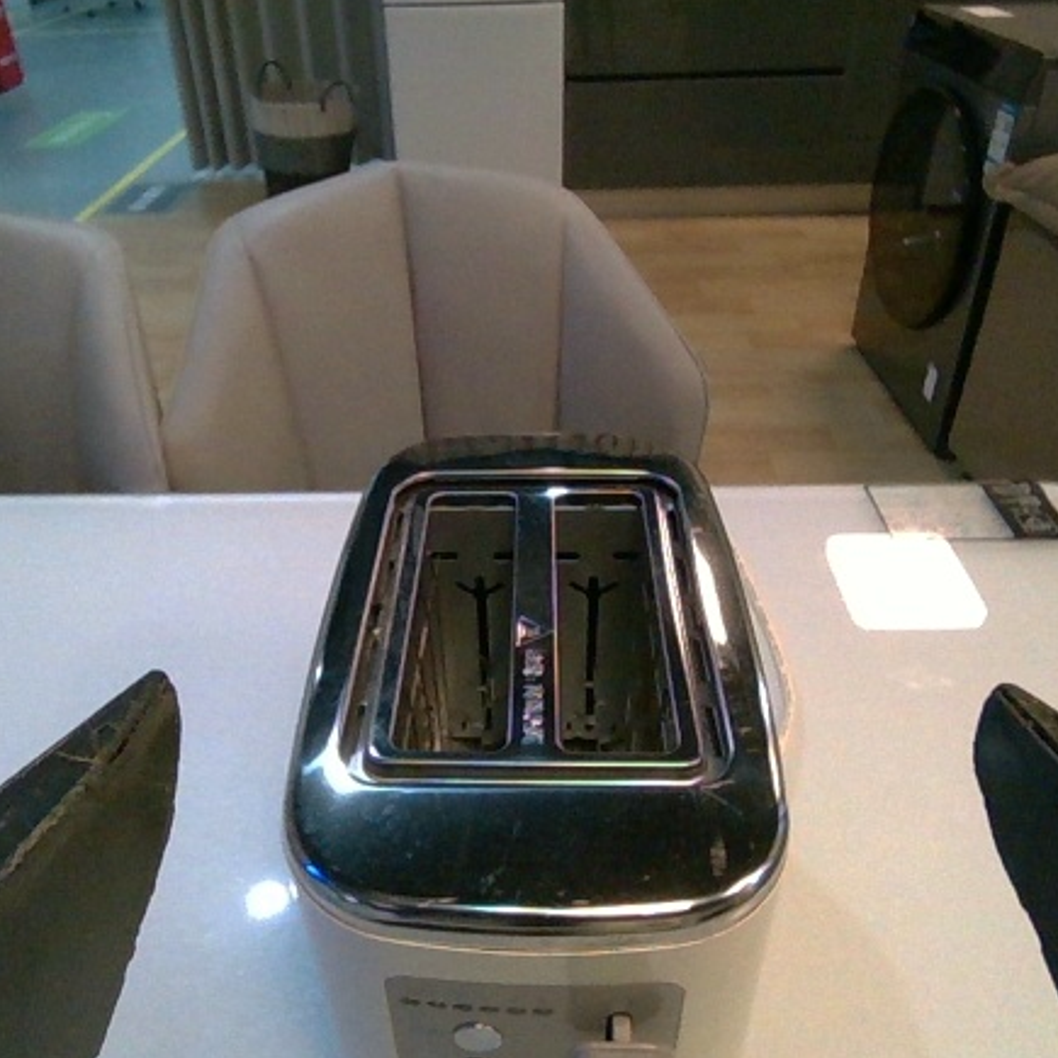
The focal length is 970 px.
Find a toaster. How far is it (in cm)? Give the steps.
Position in the image: (536, 811)
Edges: (295, 752), (777, 752)
Size in the image = 777 - 295 = 482 px
Actual size ~ 14.8 cm
Distance from the camera = focal length * actual size / size in the image = 970 * 14.8 / 482 = 29.8 cm
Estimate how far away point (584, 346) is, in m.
0.921
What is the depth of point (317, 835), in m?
0.275
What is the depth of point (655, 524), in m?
0.397
